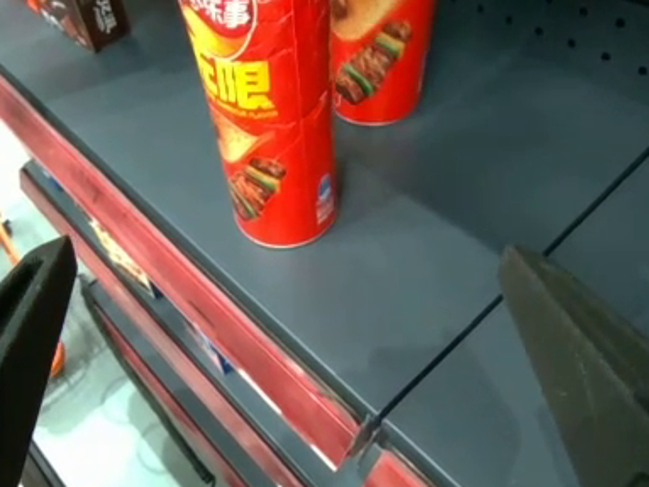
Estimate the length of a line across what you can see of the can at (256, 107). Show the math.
Actual span ~ 5.8 cm
Edge pixels: (209, 109), (331, 104)
Span in the image = sqrt((331 - 209)**2 + (109 - 104)**2) = 122 px
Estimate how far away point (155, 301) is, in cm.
85.0
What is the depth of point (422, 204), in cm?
35.2
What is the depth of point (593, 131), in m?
0.37
